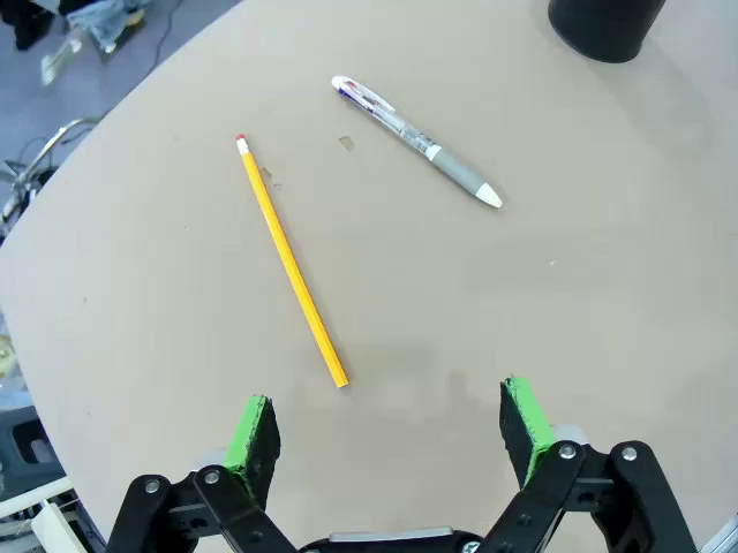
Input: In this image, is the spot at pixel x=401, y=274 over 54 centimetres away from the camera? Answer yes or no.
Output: no
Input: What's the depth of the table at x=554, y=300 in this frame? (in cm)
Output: 23.5 centimetres
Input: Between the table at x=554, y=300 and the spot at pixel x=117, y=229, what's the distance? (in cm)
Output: 32.5 centimetres
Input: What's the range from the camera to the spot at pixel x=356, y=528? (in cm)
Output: 23.8 centimetres
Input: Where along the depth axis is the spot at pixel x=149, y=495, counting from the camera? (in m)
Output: 0.083 metres
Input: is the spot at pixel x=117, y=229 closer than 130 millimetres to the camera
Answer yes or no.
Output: no
